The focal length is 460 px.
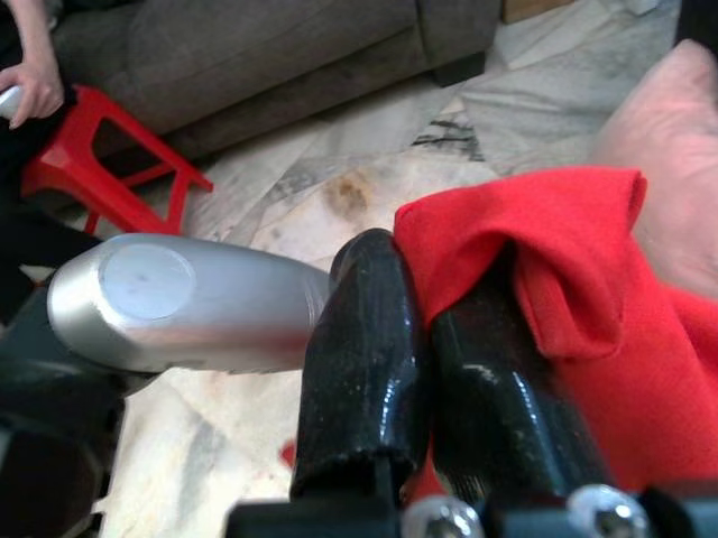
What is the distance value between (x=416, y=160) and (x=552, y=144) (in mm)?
314

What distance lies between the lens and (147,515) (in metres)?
0.951

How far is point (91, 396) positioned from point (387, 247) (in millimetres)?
239

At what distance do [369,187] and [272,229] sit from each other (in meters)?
0.285

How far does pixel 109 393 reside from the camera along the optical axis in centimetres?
25.0

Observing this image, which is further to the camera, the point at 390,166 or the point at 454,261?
the point at 390,166

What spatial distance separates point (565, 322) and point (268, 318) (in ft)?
0.893

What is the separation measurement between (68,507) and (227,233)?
111.0 cm

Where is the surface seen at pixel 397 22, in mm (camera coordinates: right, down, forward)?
(93, -542, 1041)

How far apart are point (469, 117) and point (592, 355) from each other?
3.841 feet

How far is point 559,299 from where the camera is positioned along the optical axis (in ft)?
0.200

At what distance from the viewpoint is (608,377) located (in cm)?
6.5

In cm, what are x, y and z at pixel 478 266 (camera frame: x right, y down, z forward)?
(1.7, 0.1, 6.4)

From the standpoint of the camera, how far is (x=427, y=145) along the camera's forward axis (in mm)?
1144

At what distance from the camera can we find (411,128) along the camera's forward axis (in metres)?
1.195

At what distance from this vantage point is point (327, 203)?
1180 mm

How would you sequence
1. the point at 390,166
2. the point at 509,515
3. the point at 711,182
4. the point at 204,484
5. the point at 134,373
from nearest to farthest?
the point at 509,515 < the point at 134,373 < the point at 711,182 < the point at 204,484 < the point at 390,166

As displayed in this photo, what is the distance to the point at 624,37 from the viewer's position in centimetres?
109.1

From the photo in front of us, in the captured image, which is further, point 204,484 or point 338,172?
point 338,172

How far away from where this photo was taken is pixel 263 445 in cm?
92.4

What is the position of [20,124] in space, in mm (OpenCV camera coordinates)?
(-678, -268, 913)

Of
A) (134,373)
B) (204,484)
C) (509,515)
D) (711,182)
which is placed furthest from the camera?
(204,484)

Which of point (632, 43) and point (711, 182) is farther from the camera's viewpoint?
point (632, 43)
